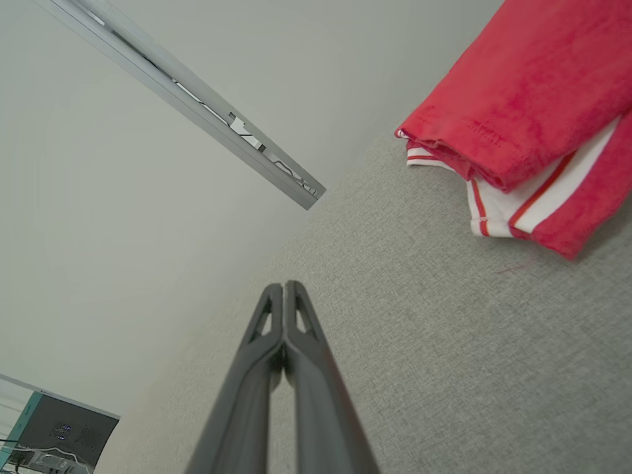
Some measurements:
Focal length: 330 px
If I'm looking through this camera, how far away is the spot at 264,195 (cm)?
70.1cm

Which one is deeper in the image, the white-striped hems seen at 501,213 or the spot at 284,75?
the spot at 284,75

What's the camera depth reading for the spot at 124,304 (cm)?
77.4cm

